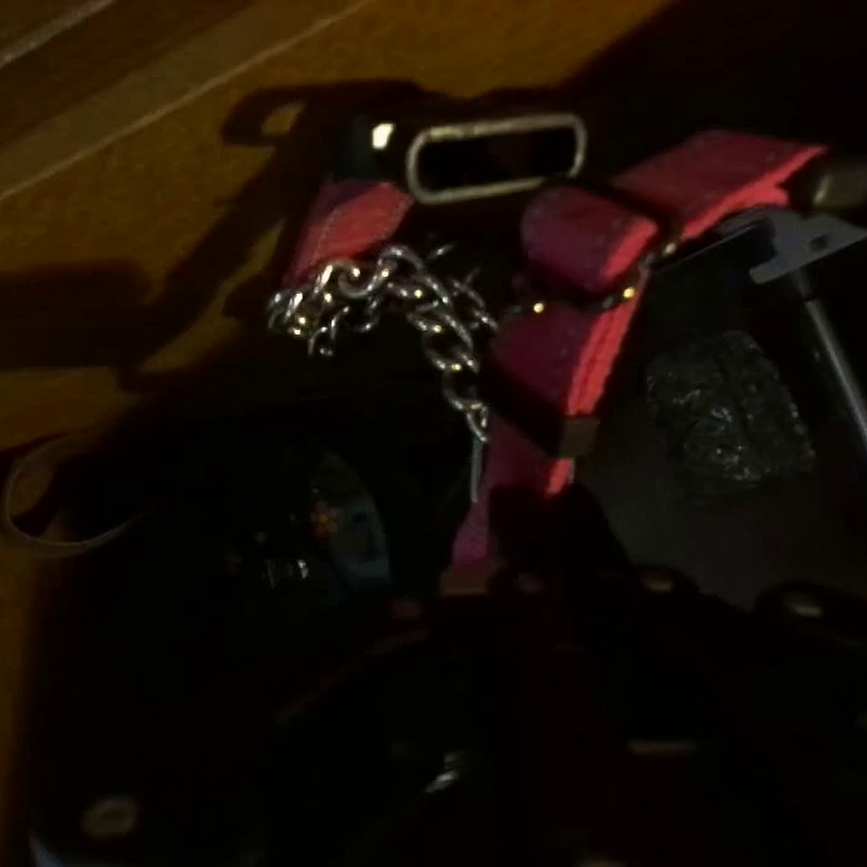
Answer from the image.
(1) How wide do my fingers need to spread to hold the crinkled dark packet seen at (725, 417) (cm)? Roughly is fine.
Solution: Somewhere near 6 cm.
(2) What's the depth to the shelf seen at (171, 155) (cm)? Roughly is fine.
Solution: That's 19 cm.
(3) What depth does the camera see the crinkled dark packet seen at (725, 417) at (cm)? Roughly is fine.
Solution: Approximately 44 cm.
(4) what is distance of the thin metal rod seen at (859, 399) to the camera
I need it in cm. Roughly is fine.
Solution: 41 cm, roughly.
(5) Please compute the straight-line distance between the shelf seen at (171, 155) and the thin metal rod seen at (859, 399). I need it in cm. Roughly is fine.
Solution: I get 35 cm.
